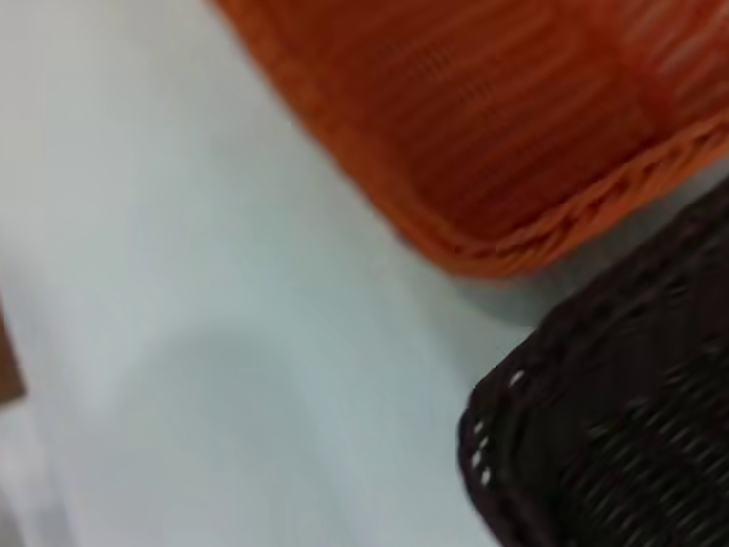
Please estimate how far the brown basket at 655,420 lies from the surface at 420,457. ~3.9 inches.
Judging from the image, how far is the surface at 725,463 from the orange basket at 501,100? ~7.1 inches.
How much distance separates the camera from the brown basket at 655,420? ~12.6 inches.
